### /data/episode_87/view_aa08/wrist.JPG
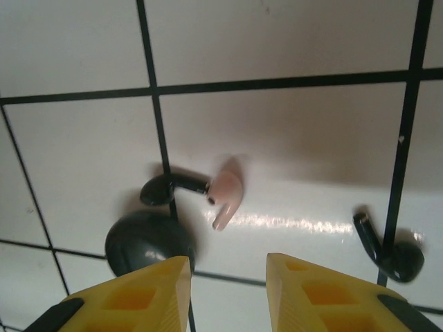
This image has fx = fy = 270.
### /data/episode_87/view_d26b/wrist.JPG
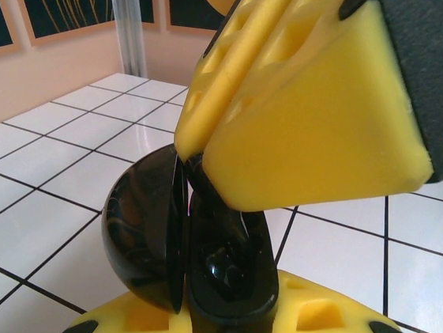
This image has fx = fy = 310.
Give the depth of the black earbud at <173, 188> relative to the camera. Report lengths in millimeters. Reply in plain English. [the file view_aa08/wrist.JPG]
Approximately 135 millimetres.
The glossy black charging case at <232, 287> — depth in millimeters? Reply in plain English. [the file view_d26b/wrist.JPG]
Roughly 64 millimetres from the viewpoint.
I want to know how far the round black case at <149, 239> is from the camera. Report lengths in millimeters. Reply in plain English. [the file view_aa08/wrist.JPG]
About 132 millimetres from the camera.
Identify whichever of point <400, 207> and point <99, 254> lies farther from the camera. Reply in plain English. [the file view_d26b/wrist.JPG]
point <400, 207>
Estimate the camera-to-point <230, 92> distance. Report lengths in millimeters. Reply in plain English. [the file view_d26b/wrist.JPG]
76 millimetres.
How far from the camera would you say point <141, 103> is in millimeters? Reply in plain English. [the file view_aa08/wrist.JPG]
Estimated at 126 millimetres.
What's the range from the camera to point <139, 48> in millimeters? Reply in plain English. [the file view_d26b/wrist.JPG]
The camera is 750 millimetres from point <139, 48>.
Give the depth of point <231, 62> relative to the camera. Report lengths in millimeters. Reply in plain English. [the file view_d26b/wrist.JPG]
Point <231, 62> sits about 75 millimetres away.
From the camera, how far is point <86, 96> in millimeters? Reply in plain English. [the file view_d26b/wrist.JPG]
I'd say 622 millimetres.
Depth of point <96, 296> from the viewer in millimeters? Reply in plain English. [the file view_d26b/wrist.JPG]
Approximately 265 millimetres.
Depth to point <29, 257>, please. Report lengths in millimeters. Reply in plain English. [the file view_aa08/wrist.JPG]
Roughly 199 millimetres.
